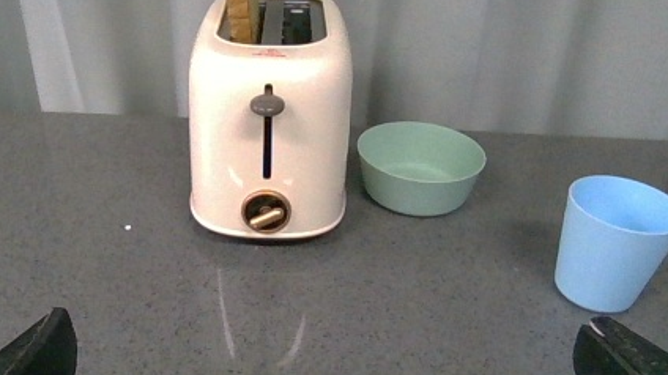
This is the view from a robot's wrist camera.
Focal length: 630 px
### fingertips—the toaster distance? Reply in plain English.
approx 13.9 inches

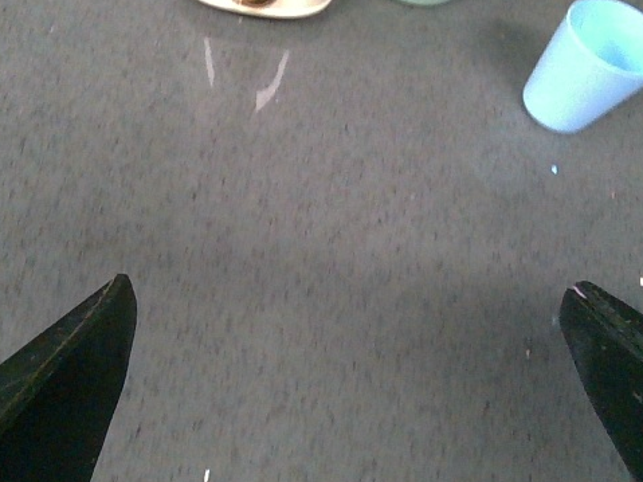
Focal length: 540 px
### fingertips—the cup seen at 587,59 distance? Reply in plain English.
approx 13.2 inches

